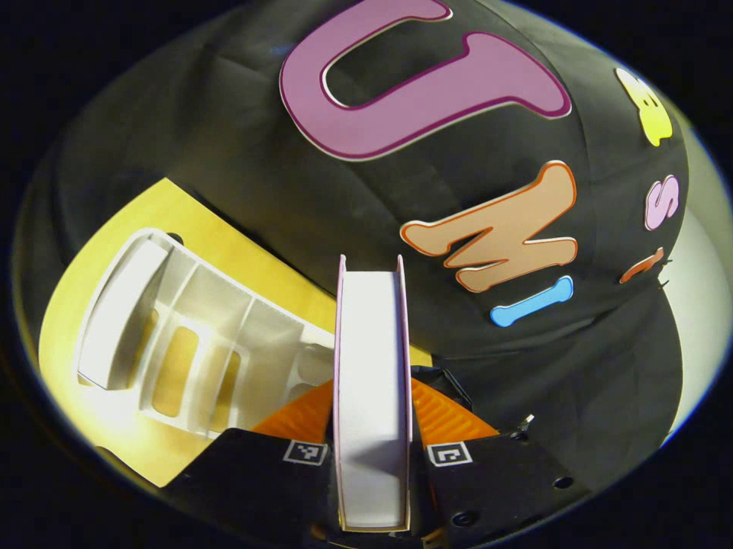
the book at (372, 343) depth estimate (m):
0.109
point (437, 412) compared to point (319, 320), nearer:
point (437, 412)
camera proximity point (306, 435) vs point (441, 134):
point (306, 435)
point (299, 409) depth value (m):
0.093
